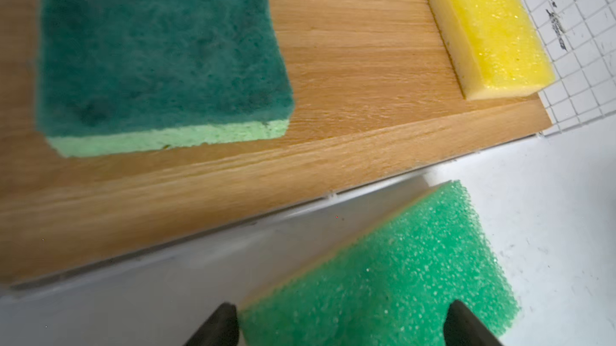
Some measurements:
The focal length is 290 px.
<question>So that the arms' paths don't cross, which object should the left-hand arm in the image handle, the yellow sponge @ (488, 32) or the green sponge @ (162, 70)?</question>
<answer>The green sponge</answer>
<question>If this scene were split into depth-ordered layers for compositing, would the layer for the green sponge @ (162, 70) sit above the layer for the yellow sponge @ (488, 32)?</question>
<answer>Yes</answer>
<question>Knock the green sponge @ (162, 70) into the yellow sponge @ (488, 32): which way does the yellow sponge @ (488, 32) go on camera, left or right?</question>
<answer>Right</answer>
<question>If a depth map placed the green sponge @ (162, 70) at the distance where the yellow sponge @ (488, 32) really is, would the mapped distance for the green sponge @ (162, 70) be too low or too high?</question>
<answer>Too high</answer>
